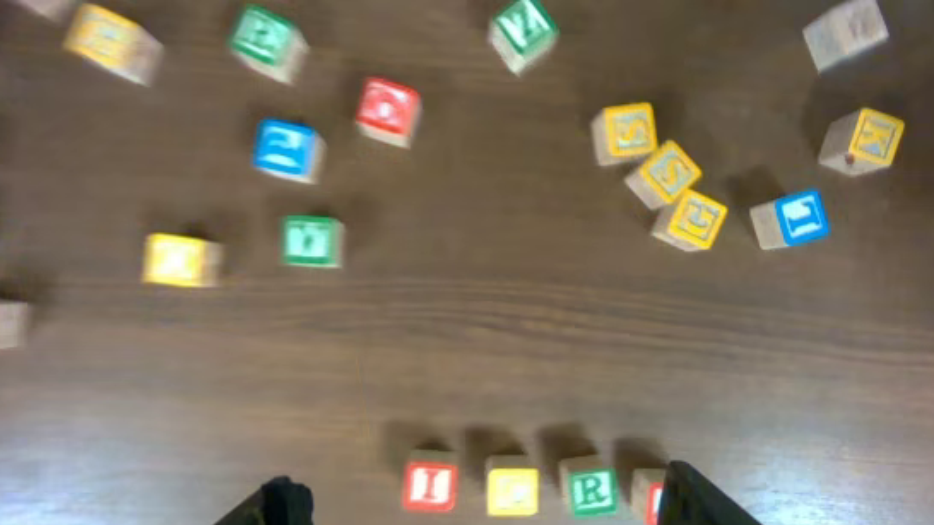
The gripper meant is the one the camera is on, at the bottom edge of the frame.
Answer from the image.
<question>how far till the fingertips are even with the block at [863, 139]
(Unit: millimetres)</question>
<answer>Roughly 300 mm.</answer>
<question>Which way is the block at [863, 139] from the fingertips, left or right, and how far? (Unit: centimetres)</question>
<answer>25.9 cm right, more or less.</answer>
